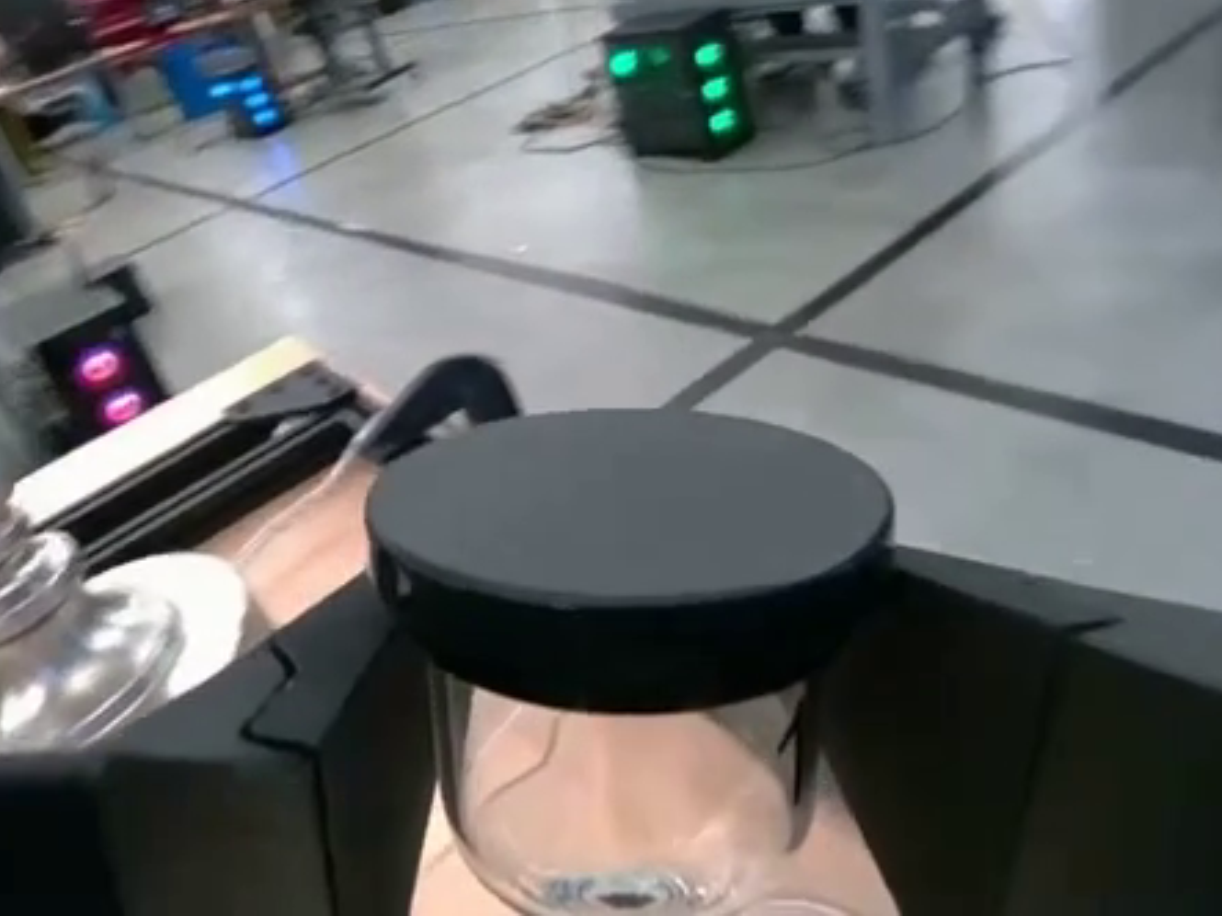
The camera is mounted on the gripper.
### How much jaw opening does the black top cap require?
4.4 cm.

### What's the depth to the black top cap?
7.4 cm.

